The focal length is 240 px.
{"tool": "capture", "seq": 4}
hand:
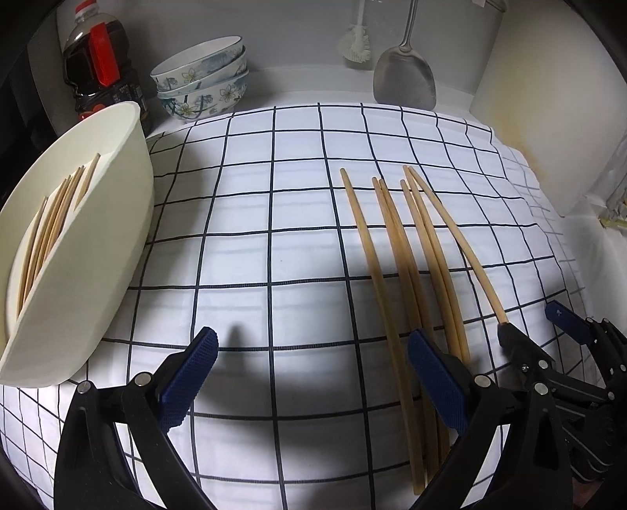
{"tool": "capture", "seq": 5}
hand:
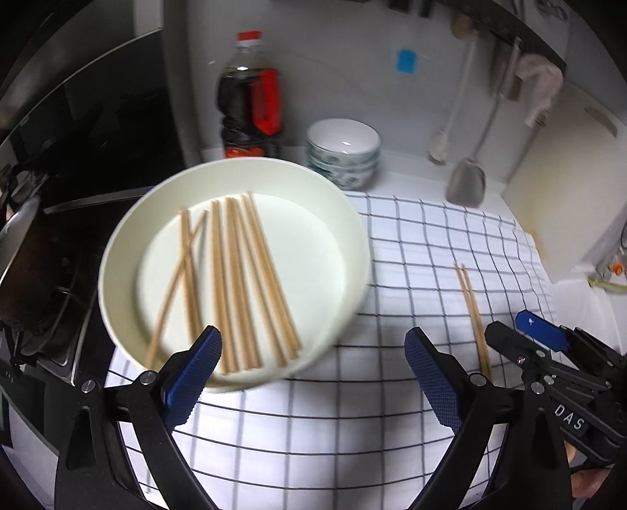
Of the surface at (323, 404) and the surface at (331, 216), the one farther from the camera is the surface at (331, 216).
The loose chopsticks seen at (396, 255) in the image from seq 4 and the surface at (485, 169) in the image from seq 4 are 20 cm apart.
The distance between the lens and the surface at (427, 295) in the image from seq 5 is 29 cm.
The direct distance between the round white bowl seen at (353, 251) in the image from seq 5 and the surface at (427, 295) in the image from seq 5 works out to 13 cm.
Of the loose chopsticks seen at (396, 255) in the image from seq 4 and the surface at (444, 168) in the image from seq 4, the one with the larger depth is the surface at (444, 168) in the image from seq 4.
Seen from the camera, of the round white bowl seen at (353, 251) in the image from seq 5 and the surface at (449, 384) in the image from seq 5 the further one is the round white bowl seen at (353, 251) in the image from seq 5.
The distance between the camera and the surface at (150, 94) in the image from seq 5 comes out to 23 cm.
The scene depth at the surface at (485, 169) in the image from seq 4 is 22 cm.
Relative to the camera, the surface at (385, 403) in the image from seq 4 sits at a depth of 11 cm.
